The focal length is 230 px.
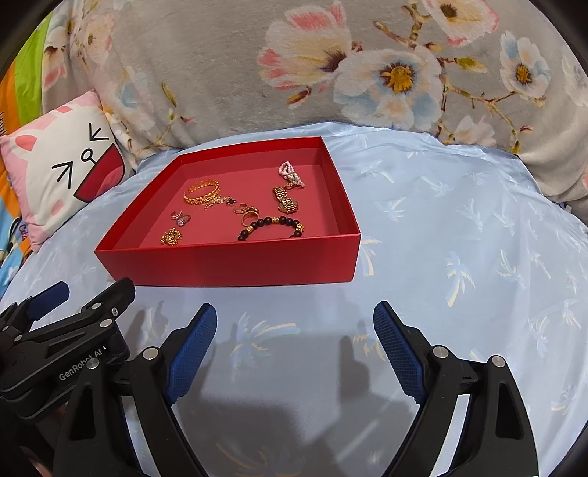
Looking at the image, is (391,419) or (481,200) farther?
(481,200)

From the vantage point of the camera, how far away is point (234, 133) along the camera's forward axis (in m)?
0.46

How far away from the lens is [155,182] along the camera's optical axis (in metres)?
0.27

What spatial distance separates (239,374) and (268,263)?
0.266ft

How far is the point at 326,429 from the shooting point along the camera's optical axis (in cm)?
9.8

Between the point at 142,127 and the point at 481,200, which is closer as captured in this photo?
the point at 481,200

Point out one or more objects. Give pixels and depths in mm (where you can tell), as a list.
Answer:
- shallow red box [235, 265]: 165 mm
- gold bangle [202, 193]
- grey floral blanket [330, 66]: 317 mm
- black bead bracelet [272, 225]

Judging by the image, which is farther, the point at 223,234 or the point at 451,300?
the point at 223,234

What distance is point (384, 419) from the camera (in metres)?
0.10

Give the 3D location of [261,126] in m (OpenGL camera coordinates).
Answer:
(-0.074, 0.263, -0.441)

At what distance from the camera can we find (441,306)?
15.1cm

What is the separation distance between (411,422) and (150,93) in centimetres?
67.3

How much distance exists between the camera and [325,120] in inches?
16.35

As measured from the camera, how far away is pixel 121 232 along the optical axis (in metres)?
0.20

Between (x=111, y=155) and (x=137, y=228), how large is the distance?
41.6 cm

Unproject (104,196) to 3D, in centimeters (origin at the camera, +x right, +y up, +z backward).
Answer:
(-42.9, 11.4, -36.8)

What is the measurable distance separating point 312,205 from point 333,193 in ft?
0.10

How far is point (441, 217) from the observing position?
0.740ft
